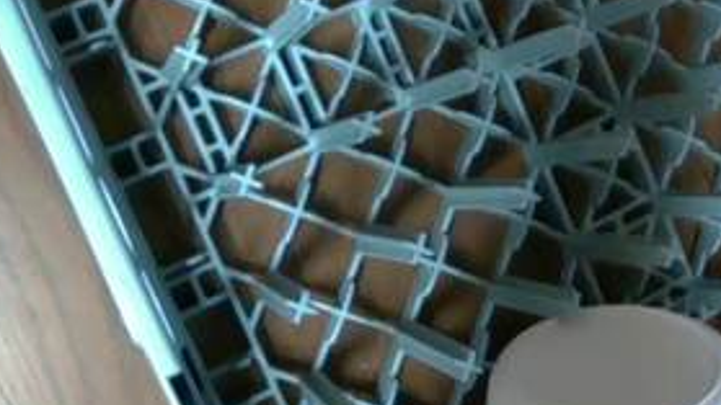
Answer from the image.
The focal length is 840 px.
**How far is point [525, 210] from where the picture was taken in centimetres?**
44.0 centimetres

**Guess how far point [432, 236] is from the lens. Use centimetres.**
43.1 centimetres

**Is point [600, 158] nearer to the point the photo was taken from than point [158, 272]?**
nope

